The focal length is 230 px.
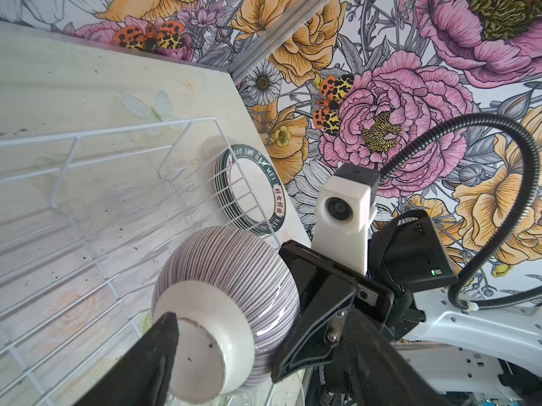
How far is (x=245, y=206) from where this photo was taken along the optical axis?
489mm

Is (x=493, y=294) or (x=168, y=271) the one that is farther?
(x=493, y=294)

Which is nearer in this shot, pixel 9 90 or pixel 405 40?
pixel 9 90

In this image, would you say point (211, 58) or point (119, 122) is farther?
point (211, 58)

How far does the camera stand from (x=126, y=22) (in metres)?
0.376

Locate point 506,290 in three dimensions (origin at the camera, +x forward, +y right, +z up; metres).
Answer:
(0.632, 0.617, -0.214)

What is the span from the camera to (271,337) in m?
0.136

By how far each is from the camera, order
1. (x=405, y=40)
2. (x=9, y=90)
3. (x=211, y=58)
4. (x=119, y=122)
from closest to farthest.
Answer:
(x=9, y=90) < (x=119, y=122) < (x=405, y=40) < (x=211, y=58)

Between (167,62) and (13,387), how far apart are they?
1.701ft

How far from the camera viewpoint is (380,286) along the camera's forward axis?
0.189 m

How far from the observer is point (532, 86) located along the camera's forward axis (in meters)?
0.489

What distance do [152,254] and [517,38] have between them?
784mm

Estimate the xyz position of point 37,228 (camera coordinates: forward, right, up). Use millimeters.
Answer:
(236, -251, -25)

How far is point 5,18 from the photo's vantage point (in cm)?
27.7

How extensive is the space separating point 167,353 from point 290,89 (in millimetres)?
716

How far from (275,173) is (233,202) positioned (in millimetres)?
200

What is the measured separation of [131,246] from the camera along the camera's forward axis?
1.003 ft

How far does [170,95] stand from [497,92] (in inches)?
27.74

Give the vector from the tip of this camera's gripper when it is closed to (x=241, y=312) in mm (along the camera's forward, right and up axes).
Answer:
(27, -12, -7)

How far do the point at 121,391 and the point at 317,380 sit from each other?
1.959 feet

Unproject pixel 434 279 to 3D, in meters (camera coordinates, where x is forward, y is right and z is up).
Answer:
(0.223, 0.153, -0.067)

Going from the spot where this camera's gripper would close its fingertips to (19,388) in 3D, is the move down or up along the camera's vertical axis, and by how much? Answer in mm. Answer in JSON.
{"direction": "down", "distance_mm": 105}

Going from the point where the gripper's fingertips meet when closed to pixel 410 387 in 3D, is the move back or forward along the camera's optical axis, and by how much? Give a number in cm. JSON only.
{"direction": "back", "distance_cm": 3.3}

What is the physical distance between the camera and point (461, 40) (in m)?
0.505

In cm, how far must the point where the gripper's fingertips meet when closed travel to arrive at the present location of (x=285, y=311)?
4.9

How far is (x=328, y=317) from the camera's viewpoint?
6.46 inches

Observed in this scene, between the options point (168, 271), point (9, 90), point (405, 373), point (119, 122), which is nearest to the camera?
point (405, 373)
